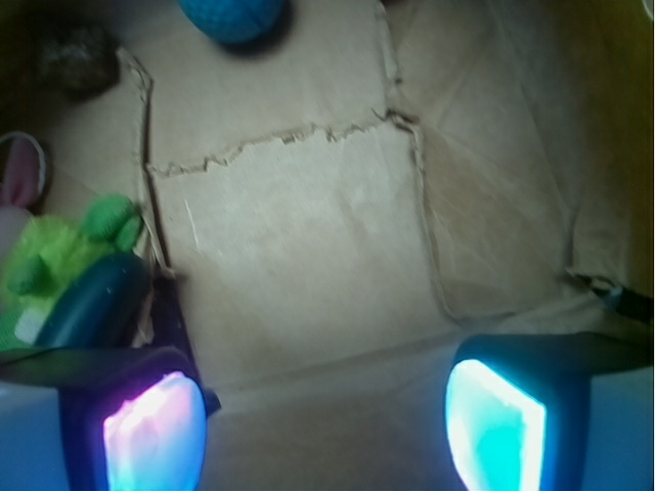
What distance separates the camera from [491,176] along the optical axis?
0.126m

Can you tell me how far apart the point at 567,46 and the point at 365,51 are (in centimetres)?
7.6

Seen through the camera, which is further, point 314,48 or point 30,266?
point 314,48

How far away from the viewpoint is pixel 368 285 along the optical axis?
0.130m

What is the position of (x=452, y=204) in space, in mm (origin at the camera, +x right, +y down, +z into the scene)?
(53, -17, 125)

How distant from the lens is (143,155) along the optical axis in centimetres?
14.2

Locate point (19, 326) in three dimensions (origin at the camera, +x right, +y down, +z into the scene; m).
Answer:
(-0.097, 0.026, 0.105)

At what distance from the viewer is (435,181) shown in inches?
4.96

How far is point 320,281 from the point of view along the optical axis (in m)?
0.132

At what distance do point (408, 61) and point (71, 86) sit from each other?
14.0 cm

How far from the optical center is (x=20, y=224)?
13.1 cm

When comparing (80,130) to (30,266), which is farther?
(80,130)

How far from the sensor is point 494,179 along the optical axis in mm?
126

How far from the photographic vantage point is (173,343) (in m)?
0.133

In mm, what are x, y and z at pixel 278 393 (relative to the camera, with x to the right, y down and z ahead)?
(-13, 57, 134)

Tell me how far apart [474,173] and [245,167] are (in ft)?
0.293

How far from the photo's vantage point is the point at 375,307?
0.130 m

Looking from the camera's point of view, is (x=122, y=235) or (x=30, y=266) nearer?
(x=30, y=266)

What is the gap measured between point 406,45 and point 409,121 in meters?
0.029

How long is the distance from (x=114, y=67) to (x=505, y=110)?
166 millimetres

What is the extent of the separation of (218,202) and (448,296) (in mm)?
98
